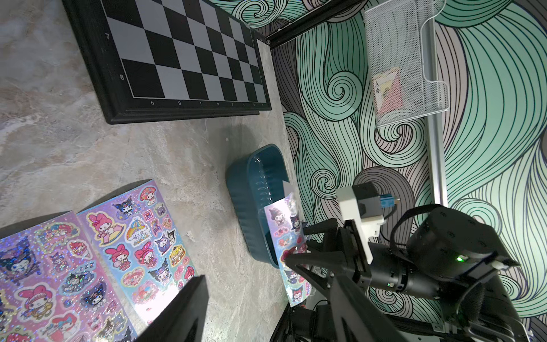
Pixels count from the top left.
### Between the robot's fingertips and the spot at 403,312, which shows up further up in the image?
The robot's fingertips are further up in the image.

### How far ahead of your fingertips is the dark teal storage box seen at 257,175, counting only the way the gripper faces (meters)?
Something like 0.36 m.

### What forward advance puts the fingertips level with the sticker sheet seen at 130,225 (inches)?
Something like 5 in.

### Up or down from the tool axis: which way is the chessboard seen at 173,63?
In the tool frame, the vertical direction toward the chessboard seen at 173,63 is up.

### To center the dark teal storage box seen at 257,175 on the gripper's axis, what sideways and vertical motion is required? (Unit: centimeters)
Shift 3 cm to the left and 13 cm down.

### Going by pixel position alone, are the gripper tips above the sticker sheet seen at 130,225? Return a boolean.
False.

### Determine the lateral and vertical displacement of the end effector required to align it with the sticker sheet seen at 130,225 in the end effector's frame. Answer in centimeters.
In the tool frame, pointing the fingers straight at the sticker sheet seen at 130,225 calls for a shift of 17 cm to the left and 7 cm down.

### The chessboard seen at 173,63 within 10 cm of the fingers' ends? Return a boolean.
false

